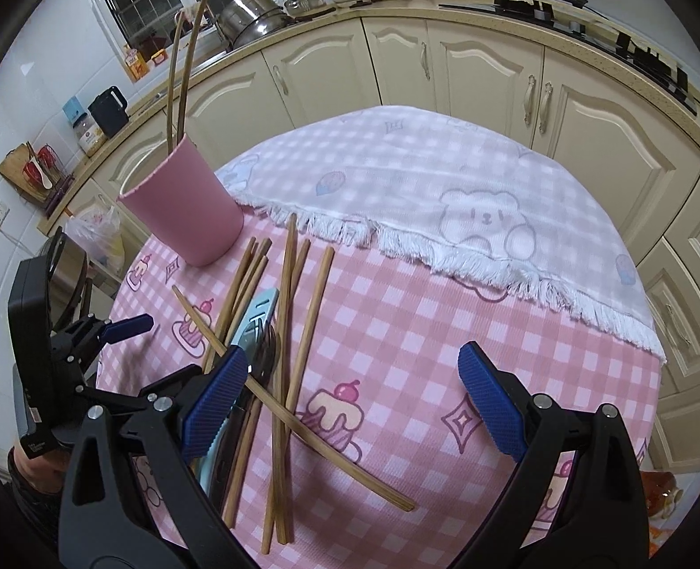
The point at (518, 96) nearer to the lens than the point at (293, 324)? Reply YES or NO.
NO.
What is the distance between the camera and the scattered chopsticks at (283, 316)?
187 mm.
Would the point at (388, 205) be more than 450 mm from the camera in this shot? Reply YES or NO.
NO.
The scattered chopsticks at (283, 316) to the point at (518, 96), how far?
709 mm.
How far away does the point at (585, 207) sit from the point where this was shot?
164 mm.
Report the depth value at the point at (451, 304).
167 mm.
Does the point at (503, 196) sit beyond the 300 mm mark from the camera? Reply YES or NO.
NO.
